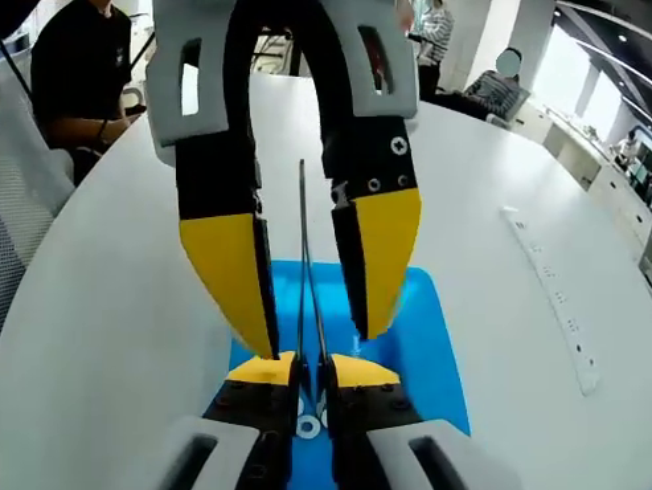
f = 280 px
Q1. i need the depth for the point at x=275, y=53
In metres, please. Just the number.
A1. 3.067

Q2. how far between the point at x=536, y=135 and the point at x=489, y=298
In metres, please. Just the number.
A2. 3.030

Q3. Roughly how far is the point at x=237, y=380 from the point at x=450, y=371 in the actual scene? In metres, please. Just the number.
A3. 0.118

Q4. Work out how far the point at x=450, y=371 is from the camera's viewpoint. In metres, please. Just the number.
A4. 0.137

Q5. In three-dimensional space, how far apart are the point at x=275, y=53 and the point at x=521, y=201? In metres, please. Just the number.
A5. 3.783

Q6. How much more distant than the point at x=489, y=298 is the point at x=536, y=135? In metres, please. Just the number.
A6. 1.902

